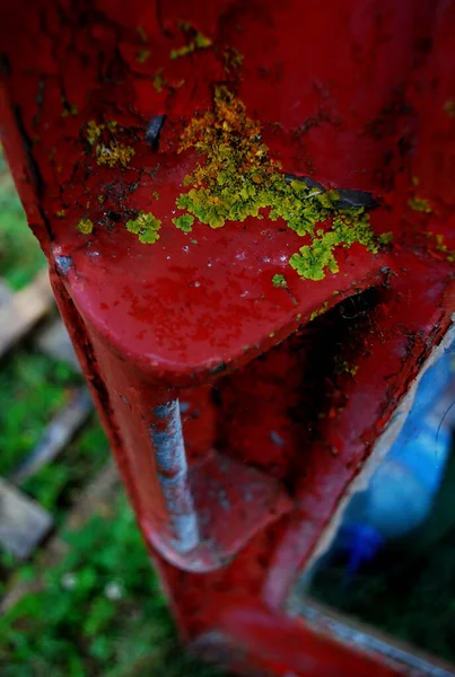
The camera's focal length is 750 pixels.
[INFO] the vertical metal support width (real): 1.0 cm.
[INFO] range the vertical metal support at (174, 475) to the green lichen patch at (262, 188): 10.2 cm.
